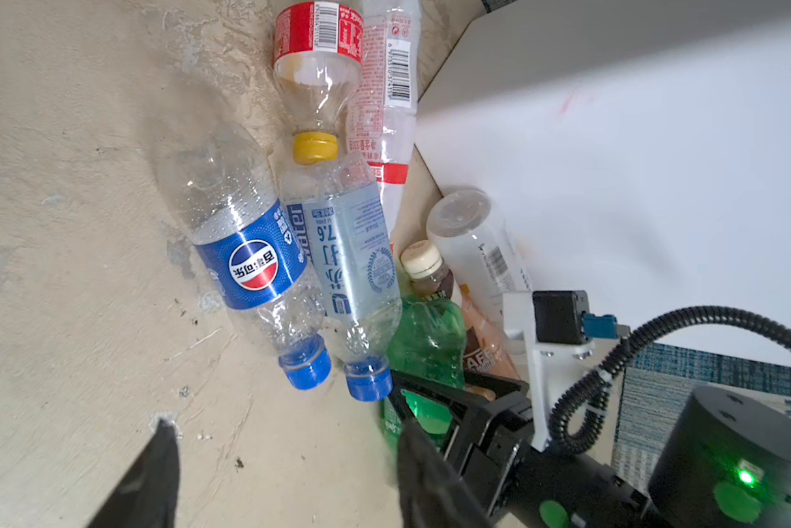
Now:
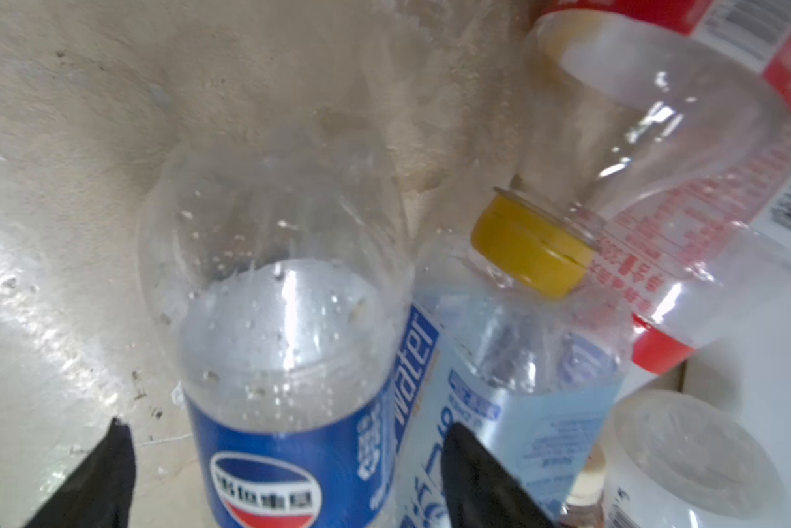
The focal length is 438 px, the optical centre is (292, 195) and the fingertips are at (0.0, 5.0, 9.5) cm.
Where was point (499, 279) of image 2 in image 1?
[310, 164]
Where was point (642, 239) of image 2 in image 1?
[361, 132]
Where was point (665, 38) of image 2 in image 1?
[309, 54]
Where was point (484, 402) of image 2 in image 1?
[326, 209]
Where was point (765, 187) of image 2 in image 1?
[382, 89]
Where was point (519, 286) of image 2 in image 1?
[319, 163]
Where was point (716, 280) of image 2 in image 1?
[393, 131]
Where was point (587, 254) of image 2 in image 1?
[336, 138]
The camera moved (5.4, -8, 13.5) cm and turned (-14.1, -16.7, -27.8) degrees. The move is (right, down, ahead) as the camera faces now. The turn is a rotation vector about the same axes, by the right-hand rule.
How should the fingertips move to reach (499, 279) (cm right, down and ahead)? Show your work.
Match in image 1: (310, 164)
Lens distortion: small
Corrected for the turn = (310, 164) rotated by (14.1, 16.7, 27.8) degrees = (485, 96)
Parallax in y = 96 − 279 = -183 px
Pixels from centre = 96 − 195 = -99 px
Depth = (focal length × move down − pixels from centre × move ahead) / parallax = (438 × (-8) − (-99) × 13.5) / (-183) = (-3504 − (-1336.5)) / (-183) = -2167.5 / (-183) = 11.8 cm
Right of the camera ≈ 5.6 cm
Down from the camera ≈ 2.1 cm
From the fingertips = (right, down, depth) − fingertips = (5.6, 2.1, 11.8) − (0.0, 5.0, 9.5) = (5.6, -2.9, 2.3) cm
Is that point where the fingertips would close? no
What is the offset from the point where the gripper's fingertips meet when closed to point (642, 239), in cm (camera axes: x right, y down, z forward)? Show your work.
Match in image 1: (361, 132)
Lens distortion: small
Corrected for the turn = (361, 132) rotated by (14.1, 16.7, 27.8) degrees = (562, 88)
Parallax in y = 88 − 239 = -151 px
Pixels from centre = 88 − 195 = -107 px
Depth = (focal length × move down − pixels from centre × move ahead) / parallax = (438 × (-8) − (-107) × 13.5) / (-151) = (-3504 − (-1444.5)) / (-151) = -2059.5 / (-151) = 13.6 cm
Right of the camera = (x − centre x) × depth / focal length = (642 − 292) × 13.6 / 438 = 10.9 cm
Down from the camera = (y − centre y) × depth / focal length = (239 − 195) × 13.6 / 438 = 1.4 cm
From the fingertips = (right, down, depth) − fingertips = (10.9, 1.4, 13.6) − (0.0, 5.0, 9.5) = (10.9, -3.6, 4.1) cm
Is that point where the fingertips would close? no
